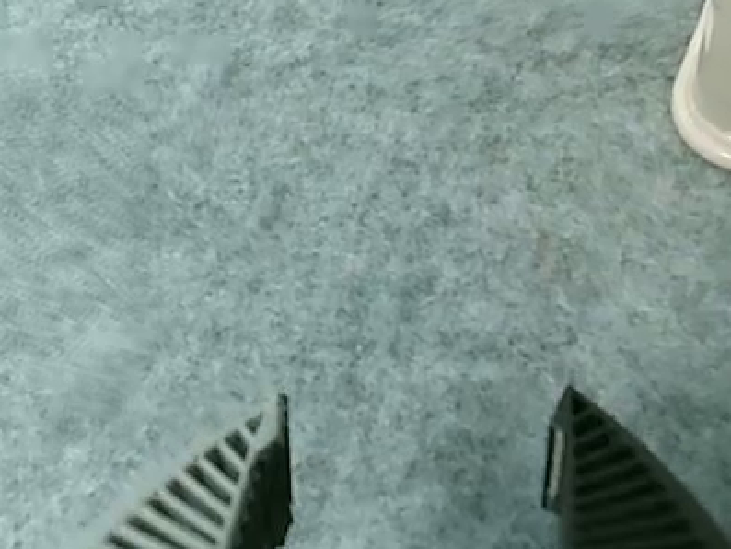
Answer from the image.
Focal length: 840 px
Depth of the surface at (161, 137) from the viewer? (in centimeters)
Maybe 18.1 cm.

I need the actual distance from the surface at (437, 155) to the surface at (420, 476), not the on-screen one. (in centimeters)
Roughly 6.4 cm.

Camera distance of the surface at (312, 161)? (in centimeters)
About 17.4 cm.

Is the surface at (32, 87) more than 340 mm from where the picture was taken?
nope

